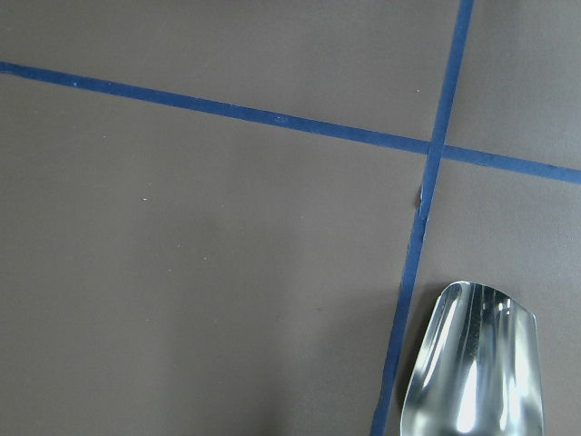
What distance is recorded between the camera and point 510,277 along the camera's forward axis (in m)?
0.318

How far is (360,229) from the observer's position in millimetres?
322

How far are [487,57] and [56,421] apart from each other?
0.441 meters

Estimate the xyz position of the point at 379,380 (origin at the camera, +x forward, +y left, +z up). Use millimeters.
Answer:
(323, -67, -126)

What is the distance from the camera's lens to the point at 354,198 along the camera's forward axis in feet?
1.057

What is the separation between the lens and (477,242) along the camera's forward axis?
31.8 cm

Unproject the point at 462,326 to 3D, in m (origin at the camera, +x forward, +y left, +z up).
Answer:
(0.312, -0.127, -0.082)

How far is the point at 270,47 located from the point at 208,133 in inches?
3.21

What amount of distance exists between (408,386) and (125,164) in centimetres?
27.7

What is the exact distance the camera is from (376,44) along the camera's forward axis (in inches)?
12.60

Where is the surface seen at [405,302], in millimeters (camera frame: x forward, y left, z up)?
(321, -87, -66)

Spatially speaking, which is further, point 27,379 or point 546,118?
point 27,379

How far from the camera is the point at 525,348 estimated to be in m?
0.310

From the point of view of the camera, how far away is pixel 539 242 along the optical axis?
31.6 cm

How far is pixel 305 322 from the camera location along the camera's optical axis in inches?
12.80

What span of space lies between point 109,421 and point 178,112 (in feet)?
0.826

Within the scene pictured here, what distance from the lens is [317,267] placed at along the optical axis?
1.064 feet

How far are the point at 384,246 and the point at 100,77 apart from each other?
0.259 metres

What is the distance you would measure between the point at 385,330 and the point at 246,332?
0.107m

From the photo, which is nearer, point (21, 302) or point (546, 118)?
point (546, 118)
